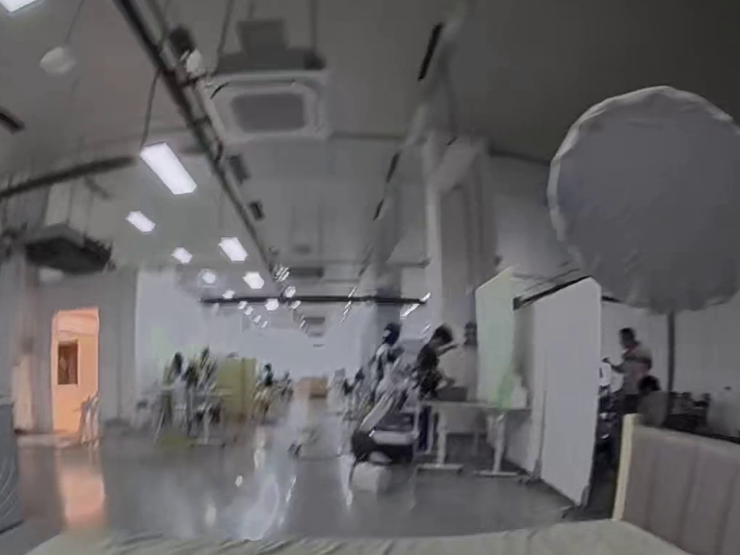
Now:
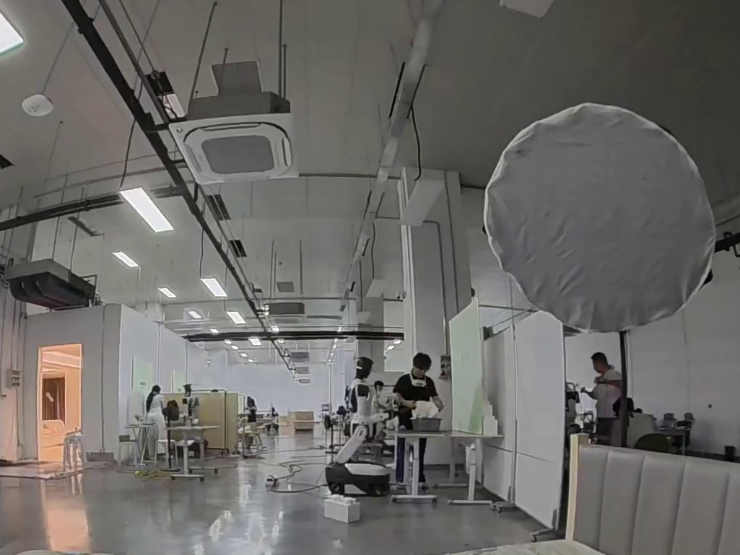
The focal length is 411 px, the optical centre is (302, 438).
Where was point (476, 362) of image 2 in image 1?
[507, 333]
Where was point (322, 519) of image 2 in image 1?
[346, 489]
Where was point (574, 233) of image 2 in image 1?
[632, 211]
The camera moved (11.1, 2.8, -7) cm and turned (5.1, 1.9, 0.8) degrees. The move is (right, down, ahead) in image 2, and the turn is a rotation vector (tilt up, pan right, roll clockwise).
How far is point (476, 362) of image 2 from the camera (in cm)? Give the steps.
Match in image 1: (507, 333)
Lens distortion: too large to triangulate
Depth by eye ≈ 400.5 cm
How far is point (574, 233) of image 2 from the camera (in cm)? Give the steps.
Match in image 1: (632, 211)
Lens distortion: too large to triangulate
Depth by eye ≈ 107.3 cm
